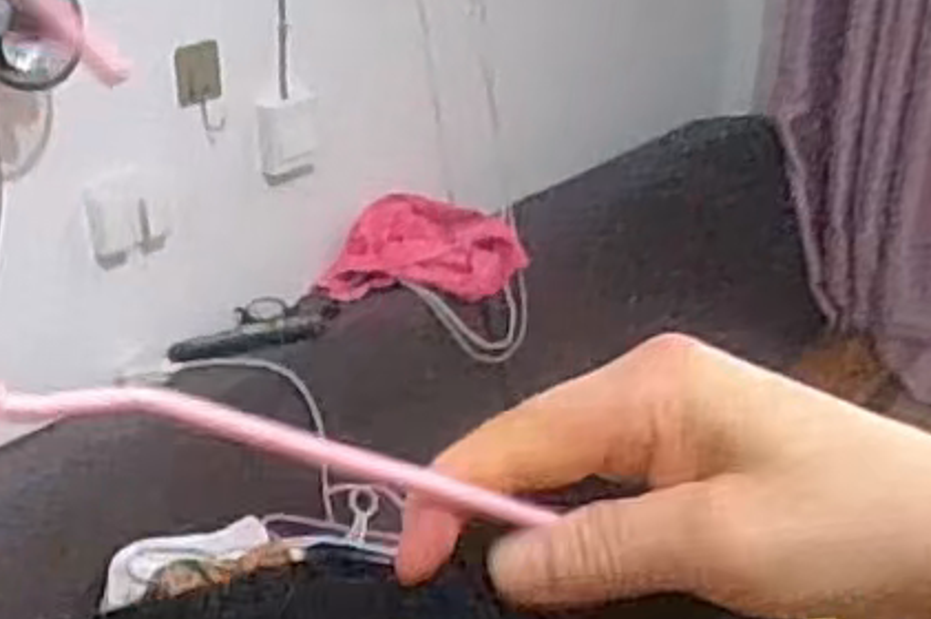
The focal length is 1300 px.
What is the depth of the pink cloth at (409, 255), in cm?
176.5
